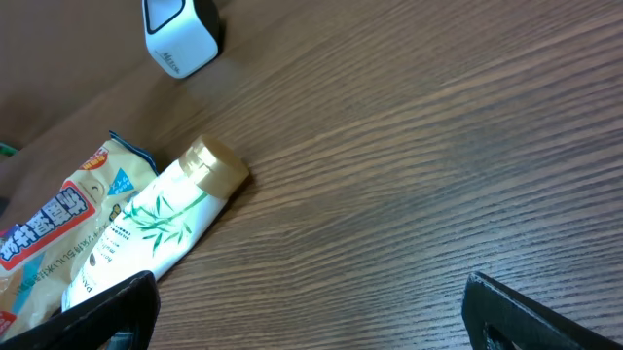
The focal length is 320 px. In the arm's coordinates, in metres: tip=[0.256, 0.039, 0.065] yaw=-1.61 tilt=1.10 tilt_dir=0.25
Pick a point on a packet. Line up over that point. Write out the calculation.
Packet: at (46, 246)
Spot straight below the gripper: (389, 325)
Error right in the image ≈ -0.304 m
Error up in the image ≈ 0.081 m
Image right, in the arm's axes = (cos(yaw), sin(yaw)) = (cos(-1.61), sin(-1.61)) = (-0.039, -0.999)
Image up, in the arm's axes = (-sin(yaw), cos(yaw)) = (0.999, -0.039)
Move = error right × image right + error up × image up = -0.304 × (-0.039, -0.999) + 0.081 × (0.999, -0.039) = (0.093, 0.301) m
Goal = tip + move = (0.256, 0.039) + (0.093, 0.301) = (0.349, 0.340) m
Distance to move = √(0.093² + 0.301²) = 0.315 m
Already lined up (within 0.02 m)? 0.315 ≥ 0.02, so no
